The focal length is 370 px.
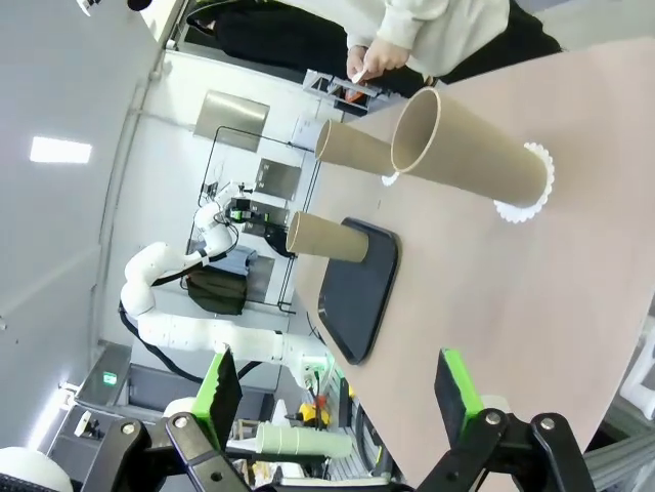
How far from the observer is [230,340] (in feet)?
3.609

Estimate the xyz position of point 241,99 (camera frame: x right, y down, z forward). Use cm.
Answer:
(-106.2, -189.3, 416.9)

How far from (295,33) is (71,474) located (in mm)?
4103

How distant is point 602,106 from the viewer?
0.281 m

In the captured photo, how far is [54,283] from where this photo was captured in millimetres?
2709

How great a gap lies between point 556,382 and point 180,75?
4.815m

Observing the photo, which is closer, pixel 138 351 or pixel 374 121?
pixel 374 121

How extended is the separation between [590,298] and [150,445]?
0.341 meters

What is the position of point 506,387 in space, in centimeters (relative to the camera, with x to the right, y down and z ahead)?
(18.8, 14.0, 34.4)

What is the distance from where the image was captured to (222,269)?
4244 millimetres

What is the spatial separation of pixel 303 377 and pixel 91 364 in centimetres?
431.9

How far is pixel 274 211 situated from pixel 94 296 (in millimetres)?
2525

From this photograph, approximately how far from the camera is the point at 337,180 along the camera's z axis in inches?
43.19

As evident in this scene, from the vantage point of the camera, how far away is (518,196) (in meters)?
0.353

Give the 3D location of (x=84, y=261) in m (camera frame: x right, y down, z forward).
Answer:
(-2.633, 0.068, 3.410)

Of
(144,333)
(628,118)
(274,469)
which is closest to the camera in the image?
(628,118)

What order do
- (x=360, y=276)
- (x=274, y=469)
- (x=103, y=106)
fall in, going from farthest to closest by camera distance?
(x=103, y=106) → (x=274, y=469) → (x=360, y=276)

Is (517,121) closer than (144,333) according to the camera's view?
Yes

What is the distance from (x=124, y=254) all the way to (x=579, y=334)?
189.09 inches

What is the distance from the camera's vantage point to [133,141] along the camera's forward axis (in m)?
3.969

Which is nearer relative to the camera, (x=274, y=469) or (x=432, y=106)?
(x=432, y=106)

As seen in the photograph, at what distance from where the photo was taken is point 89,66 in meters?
2.271

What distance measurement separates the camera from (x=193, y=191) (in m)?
4.253
